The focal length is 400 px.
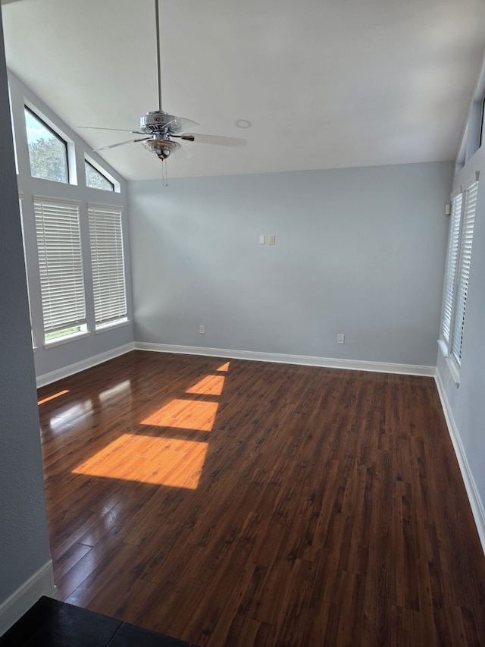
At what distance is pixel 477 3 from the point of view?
2529 millimetres

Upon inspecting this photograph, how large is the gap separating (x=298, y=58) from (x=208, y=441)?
316 cm

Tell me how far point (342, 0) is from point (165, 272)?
13.0ft

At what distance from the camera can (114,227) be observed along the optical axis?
567cm

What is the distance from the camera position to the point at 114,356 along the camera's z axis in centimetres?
579

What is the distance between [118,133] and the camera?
15.1 feet

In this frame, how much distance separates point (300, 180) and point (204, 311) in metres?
2.18

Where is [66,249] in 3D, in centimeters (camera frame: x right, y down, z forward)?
(-209, -87, 480)

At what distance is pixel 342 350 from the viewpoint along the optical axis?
5.27 metres

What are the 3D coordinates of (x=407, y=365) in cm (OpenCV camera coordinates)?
(205, 53, 503)

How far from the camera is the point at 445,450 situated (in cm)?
316

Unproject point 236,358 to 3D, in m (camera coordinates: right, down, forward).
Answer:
(-0.08, 0.50, 5.77)

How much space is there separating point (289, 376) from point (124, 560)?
3.21 meters

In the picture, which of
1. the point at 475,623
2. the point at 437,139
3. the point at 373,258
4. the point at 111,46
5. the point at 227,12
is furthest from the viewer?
the point at 373,258

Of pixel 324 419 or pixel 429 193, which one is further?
pixel 429 193

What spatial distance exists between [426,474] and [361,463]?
43 centimetres

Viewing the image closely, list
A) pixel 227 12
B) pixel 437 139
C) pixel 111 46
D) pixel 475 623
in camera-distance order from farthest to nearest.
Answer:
pixel 437 139 > pixel 111 46 > pixel 227 12 > pixel 475 623

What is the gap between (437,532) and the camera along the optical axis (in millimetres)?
2246

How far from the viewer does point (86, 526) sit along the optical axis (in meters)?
2.29

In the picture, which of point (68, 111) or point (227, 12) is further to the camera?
point (68, 111)

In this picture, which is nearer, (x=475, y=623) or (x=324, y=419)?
(x=475, y=623)

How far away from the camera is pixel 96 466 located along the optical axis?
2.93 meters

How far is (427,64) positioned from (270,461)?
3270mm
